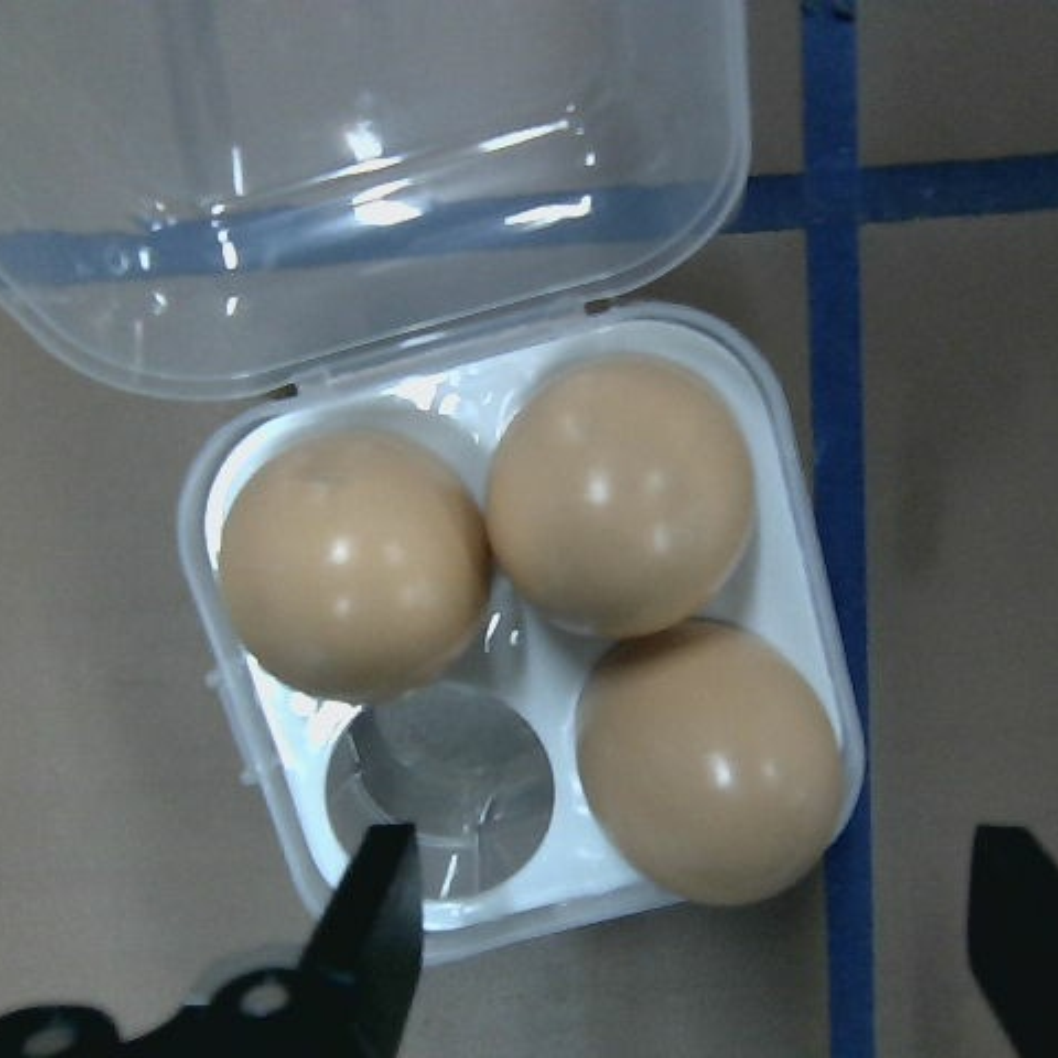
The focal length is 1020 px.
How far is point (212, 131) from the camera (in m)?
0.185
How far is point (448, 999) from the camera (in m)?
0.223
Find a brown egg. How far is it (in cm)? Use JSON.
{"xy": [708, 754], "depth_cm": 15.3}
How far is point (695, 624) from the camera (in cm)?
16.9
